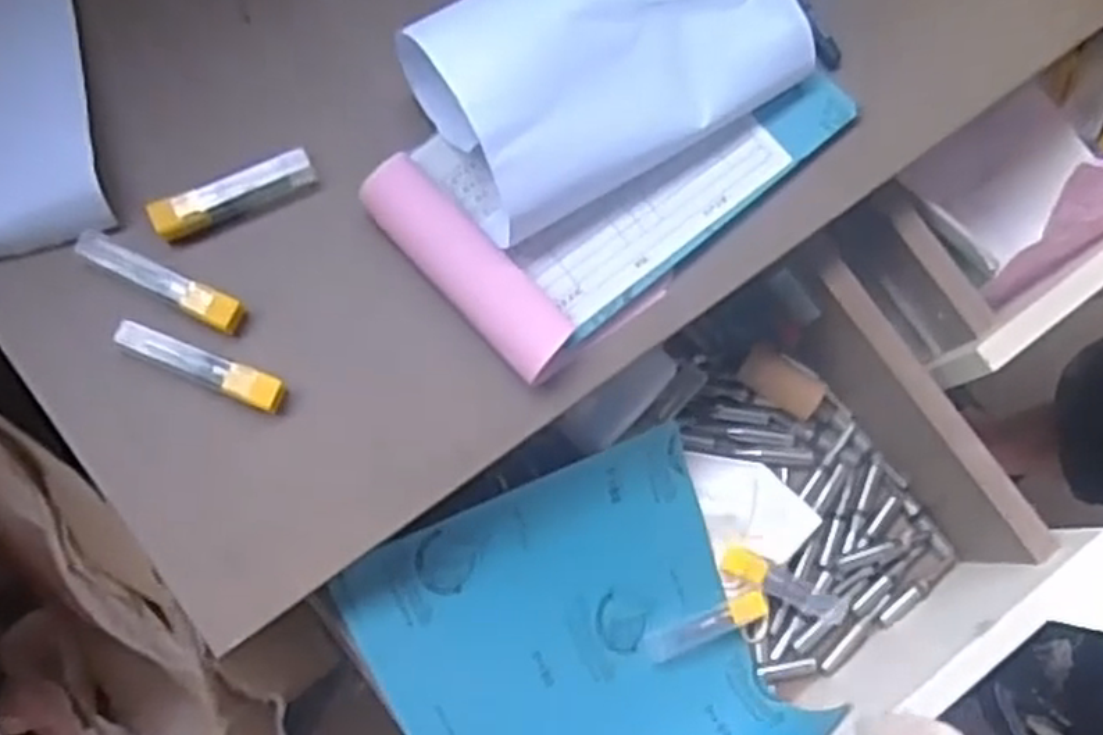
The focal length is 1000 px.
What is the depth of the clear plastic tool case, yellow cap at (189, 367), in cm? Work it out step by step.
Edges: (114, 332), (286, 400)
Real span ≈ 9.6 cm
Span in the image = √((286 - 114)² + (400 - 332)²) = 185 px
Distance = focal length × real span / span in the image = 1000 × 9.6 / 185 = 51.9 cm
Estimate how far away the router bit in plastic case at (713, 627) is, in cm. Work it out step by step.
Edges: (644, 652), (767, 598)
Real span ≈ 8.8 cm
Span in the image = √((767 - 644)² + (652 - 598)²) = 134 px
Distance = focal length × real span / span in the image = 1000 × 8.8 / 134 = 65.7 cm
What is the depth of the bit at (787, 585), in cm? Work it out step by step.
Edges: (720, 556), (841, 619)
Real span ≈ 9.3 cm
Span in the image = √((841 - 720)² + (619 - 556)²) = 136 px
Distance = focal length × real span / span in the image = 1000 × 9.3 / 136 = 68.4 cm
